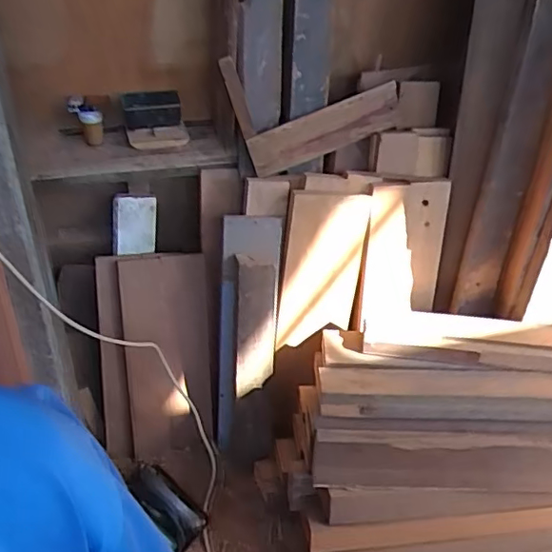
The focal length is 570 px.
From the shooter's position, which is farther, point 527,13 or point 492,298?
point 492,298

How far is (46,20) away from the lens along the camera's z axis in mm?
1120

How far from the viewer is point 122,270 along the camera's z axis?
4.637ft

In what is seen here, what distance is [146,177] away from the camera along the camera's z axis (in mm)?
1380

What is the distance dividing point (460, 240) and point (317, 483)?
739mm

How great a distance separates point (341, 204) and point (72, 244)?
2.303 ft

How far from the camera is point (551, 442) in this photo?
122.8 centimetres

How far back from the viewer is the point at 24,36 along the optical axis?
1153 mm

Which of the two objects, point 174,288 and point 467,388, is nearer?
point 467,388

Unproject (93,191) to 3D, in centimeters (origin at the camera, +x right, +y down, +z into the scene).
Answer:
(-44.9, -20.7, 139.4)

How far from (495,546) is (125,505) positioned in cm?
121.9

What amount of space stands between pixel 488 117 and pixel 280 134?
52.1 cm

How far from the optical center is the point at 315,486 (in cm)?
127.7

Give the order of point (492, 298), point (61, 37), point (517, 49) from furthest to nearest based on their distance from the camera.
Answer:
1. point (492, 298)
2. point (517, 49)
3. point (61, 37)

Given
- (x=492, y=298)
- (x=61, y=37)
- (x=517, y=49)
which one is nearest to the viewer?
(x=61, y=37)

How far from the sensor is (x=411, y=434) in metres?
1.227

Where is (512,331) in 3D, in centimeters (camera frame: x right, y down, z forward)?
(57.5, 13.5, 137.6)

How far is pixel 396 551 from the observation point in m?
1.272

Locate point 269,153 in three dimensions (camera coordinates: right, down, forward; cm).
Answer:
(-1.5, -29.4, 136.1)

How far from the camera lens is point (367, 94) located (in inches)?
53.18

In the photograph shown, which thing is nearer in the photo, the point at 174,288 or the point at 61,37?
the point at 61,37

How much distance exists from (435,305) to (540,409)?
15.03 inches

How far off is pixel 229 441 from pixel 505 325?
79.2 cm
